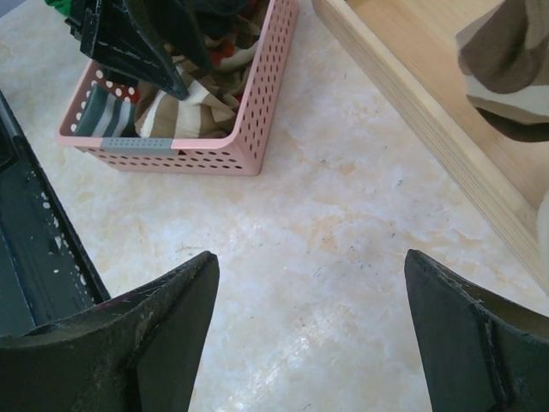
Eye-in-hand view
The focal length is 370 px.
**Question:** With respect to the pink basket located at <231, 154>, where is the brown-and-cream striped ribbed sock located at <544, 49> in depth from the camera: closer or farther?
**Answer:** Closer.

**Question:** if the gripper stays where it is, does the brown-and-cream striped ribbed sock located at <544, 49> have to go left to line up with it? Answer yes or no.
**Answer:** Yes.

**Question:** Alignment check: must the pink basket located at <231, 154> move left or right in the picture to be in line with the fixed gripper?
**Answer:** Right.

